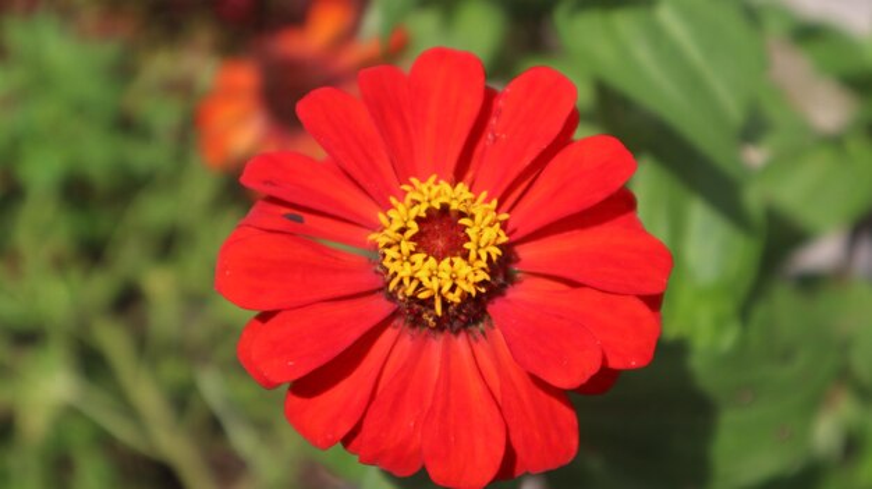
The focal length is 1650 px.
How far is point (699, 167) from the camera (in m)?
0.302
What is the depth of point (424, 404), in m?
0.225
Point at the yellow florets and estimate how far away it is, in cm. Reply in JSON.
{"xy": [428, 266], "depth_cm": 23.5}
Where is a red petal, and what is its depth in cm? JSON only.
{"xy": [287, 270], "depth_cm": 23.0}
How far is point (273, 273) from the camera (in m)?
0.228
